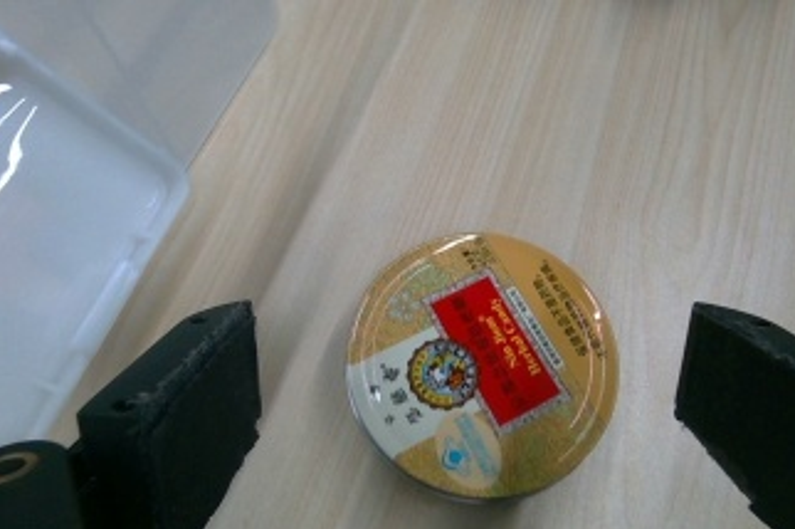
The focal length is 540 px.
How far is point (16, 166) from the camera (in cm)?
10.1
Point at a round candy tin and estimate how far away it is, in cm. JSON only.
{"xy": [482, 372], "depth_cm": 13.6}
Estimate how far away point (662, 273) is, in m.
0.174
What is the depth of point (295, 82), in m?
0.200
